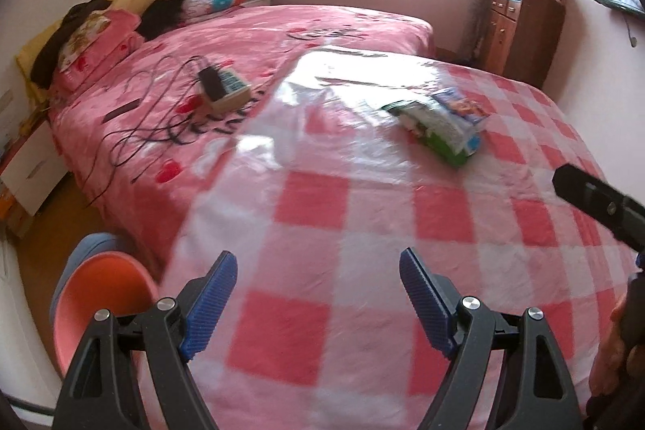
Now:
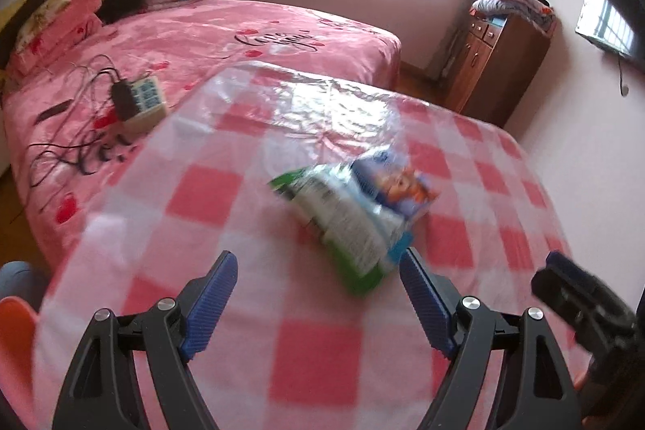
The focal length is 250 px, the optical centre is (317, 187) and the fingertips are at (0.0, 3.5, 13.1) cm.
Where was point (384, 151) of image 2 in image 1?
[449, 90]
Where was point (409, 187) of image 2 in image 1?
[471, 108]
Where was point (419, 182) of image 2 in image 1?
[478, 106]
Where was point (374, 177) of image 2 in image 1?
[448, 102]
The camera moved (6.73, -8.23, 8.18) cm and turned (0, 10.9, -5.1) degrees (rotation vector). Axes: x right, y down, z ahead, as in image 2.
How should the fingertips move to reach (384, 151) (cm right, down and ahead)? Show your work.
In image 1: (449, 90)
Lens distortion: too large to triangulate
Depth ≈ 23.0 cm
Right of the camera ≈ 6.4 cm
Down from the camera ≈ -3.4 cm
From the fingertips = (right, down, depth) - fingertips = (6.4, -3.4, 23.0) - (0.0, 3.5, 13.1) = (6.4, -6.9, 9.9) cm
Would the fingertips close on that exact spot? no
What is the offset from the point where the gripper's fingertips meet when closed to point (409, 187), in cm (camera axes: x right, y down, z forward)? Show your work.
In image 1: (471, 108)
Lens distortion: too large to triangulate
Depth ≈ 20.5 cm
Right of the camera ≈ 7.9 cm
Down from the camera ≈ 0.0 cm
From the fingertips = (right, down, depth) - fingertips = (7.9, 0.0, 20.5) - (0.0, 3.5, 13.1) = (7.9, -3.5, 7.4) cm
Would the fingertips close on that exact spot? no
